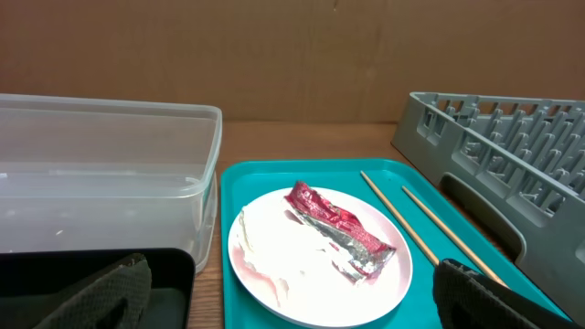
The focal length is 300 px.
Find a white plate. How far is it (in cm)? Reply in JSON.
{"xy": [334, 304], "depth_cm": 26.3}
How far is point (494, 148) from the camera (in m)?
0.375
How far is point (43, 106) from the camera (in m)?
0.336
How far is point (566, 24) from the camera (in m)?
0.635
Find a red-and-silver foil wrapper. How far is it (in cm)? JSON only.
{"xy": [364, 254], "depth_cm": 28.7}
